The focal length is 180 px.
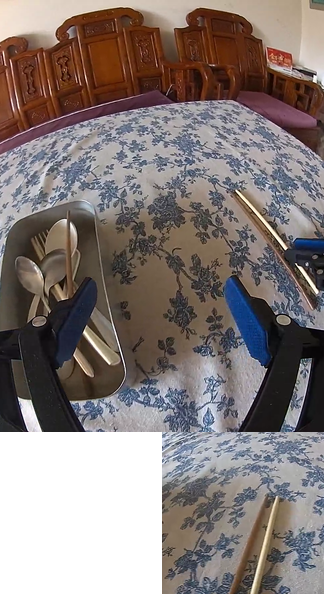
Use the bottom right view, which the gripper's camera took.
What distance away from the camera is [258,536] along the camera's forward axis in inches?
6.50

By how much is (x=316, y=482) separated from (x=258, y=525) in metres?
0.11

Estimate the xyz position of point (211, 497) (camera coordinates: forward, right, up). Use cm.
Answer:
(22.0, -4.0, 2.0)

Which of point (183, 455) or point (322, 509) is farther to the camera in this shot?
point (183, 455)

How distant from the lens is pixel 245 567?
0.14 meters

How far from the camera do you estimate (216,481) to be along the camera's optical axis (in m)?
0.25

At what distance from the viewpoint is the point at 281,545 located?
0.15 m

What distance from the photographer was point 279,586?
126mm

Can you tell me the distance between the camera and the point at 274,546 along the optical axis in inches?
6.07

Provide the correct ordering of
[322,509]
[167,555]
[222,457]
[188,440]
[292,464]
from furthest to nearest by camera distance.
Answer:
[188,440], [222,457], [292,464], [322,509], [167,555]

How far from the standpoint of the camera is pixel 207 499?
8.62 inches

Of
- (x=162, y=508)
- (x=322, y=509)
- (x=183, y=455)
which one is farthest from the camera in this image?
(x=183, y=455)

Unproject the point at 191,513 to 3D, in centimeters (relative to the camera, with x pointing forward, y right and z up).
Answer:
(20.4, -6.2, 0.2)

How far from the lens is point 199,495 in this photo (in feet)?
0.75

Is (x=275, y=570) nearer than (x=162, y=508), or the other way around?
(x=275, y=570)

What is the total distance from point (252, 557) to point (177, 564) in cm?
7.2

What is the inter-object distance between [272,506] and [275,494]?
2.4cm

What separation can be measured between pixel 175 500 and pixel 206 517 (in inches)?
2.51

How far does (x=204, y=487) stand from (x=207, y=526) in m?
0.08

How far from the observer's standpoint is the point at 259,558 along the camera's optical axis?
14.7cm

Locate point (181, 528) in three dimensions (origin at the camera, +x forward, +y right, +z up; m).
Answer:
(0.188, -0.068, -0.014)

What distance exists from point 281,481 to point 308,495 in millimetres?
43

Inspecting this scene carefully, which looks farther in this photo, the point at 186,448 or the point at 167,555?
the point at 186,448
